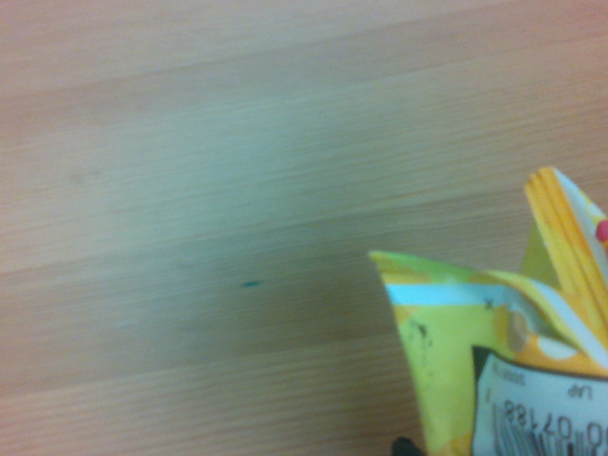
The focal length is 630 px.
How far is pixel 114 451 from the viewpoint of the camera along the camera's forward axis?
195mm

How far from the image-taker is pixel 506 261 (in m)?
0.20

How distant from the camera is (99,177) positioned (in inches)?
7.54

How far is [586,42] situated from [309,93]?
8.5 cm

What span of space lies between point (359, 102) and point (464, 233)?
0.05m

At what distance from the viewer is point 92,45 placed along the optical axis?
191mm

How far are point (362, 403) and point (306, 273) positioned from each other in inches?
1.71

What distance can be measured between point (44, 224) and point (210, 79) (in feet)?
0.22

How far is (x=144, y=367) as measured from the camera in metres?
0.20

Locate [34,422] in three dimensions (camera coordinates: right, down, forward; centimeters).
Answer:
(-8.2, 5.9, 19.4)

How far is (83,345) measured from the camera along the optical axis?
0.636 ft

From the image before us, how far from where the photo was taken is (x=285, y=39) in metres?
0.19

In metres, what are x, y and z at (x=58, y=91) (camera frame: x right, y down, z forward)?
(-0.074, -0.041, 0.191)

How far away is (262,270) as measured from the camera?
19.4cm

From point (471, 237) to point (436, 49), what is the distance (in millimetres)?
58

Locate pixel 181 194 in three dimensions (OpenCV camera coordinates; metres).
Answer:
(-0.037, -0.010, 0.193)

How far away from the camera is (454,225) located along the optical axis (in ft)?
0.64
